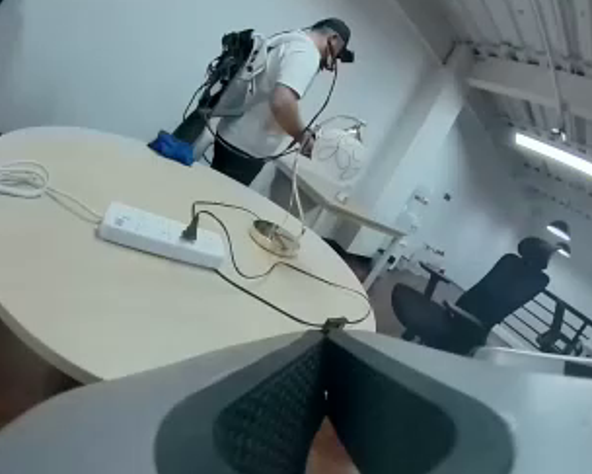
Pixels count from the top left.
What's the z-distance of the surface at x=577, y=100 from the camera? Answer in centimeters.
approx. 176.5 cm

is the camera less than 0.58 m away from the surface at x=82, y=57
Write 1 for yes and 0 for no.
0

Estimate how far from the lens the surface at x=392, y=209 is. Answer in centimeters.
approx. 321.4 cm

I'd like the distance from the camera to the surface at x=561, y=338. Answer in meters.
approx. 2.533 m

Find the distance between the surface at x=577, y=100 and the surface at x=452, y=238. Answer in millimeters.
approx. 2924 mm

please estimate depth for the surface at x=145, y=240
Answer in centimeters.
approx. 43.4 cm

